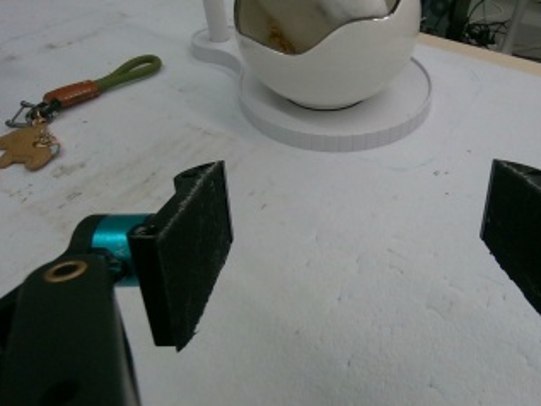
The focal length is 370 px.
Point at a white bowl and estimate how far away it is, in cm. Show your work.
Pixel: (328, 77)
Endpoints: (243, 54), (410, 54)
Size in the image = 410 - 243 = 167 px
Actual size: about 11.6 cm
Depth = focal length * actual size / size in the image = 370 * 11.6 / 167 = 25.7 cm
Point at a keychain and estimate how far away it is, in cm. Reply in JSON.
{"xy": [29, 144], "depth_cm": 27.3}
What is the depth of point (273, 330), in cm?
18.2
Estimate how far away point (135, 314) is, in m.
0.187
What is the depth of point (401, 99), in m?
0.301
